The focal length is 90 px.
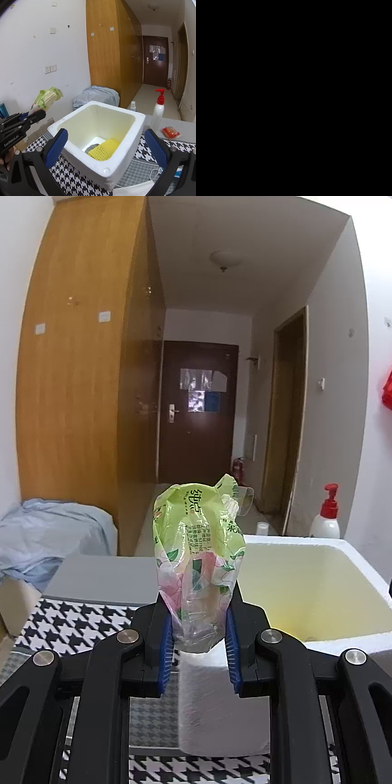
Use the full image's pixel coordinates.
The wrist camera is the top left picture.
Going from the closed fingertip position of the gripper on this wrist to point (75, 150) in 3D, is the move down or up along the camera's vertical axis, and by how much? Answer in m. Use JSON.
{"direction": "down", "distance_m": 0.045}

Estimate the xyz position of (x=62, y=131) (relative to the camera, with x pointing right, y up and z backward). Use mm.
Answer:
(-42, -39, -99)

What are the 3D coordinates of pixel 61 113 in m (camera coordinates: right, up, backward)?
(-0.537, -0.220, -1.289)

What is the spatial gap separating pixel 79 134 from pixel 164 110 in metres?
2.09

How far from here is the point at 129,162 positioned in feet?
0.70

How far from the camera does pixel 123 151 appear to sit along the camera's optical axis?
12.4cm

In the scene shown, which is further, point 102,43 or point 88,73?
point 88,73

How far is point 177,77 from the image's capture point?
1894 mm

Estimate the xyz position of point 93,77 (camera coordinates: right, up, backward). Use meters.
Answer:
(-0.090, 0.366, -1.673)

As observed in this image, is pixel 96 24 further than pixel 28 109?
Yes

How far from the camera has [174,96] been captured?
2.04 meters

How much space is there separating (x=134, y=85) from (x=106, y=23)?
1615 millimetres

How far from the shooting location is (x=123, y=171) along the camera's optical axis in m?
0.16

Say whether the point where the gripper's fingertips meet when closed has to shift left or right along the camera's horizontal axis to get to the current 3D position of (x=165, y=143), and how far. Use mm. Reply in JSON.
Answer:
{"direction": "right", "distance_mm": 53}

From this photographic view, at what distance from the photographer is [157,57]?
275.0 cm

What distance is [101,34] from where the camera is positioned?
1230 millimetres

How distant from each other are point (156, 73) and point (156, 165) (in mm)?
3715

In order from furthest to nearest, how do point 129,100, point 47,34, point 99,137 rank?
1. point 129,100
2. point 47,34
3. point 99,137

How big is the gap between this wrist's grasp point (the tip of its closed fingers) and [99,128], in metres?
0.20

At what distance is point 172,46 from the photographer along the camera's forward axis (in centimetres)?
218.1

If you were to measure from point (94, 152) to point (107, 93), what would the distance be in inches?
47.52

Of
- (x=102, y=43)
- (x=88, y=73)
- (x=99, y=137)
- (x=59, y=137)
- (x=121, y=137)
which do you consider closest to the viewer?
(x=59, y=137)

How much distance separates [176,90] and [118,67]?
200.2 cm

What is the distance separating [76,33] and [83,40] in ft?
0.65

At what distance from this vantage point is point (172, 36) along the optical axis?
1977mm

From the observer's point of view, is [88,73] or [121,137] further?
[88,73]

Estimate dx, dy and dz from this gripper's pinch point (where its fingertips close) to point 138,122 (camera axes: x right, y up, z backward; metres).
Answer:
(0.078, -0.010, -0.059)
